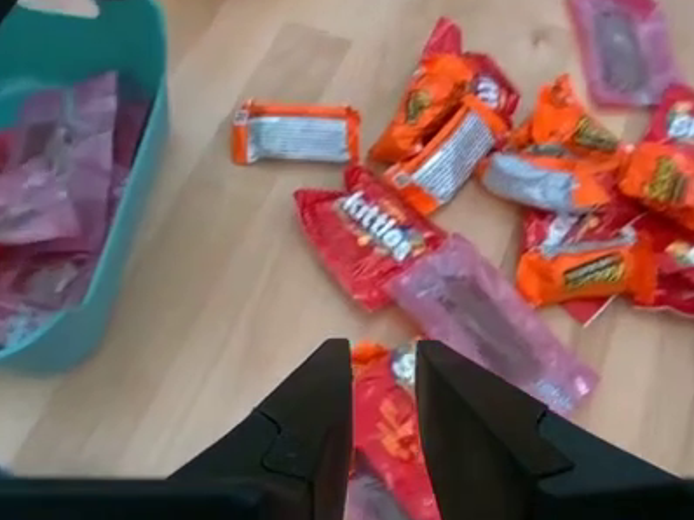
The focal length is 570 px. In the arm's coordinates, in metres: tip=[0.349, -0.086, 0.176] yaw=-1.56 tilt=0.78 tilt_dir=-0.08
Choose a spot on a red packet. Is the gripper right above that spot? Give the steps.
Red packet: at (386, 430)
Spot straight below the gripper: (331, 461)
Offset right in the image: about 0.025 m
Offset up in the image: about 0.012 m
Image right, in the arm's axes = (cos(yaw), sin(yaw)) = (cos(-1.56), sin(-1.56)) = (0.011, -1.000)
Image up, in the arm's axes = (-sin(yaw), cos(yaw)) = (1.000, 0.011)
Move = offset right * image right + offset up * image up = 0.025 * (0.011, -1.000) + 0.012 * (1.000, 0.011) = (0.012, -0.025) m
Goal = tip + move = (0.349, -0.086) + (0.012, -0.025) = (0.361, -0.111) m
Distance to move = sqrt(0.012^2 + (-0.025)^2) = 0.028 m
Lined up (within 0.02 m)? 0.028 >= 0.02, so no
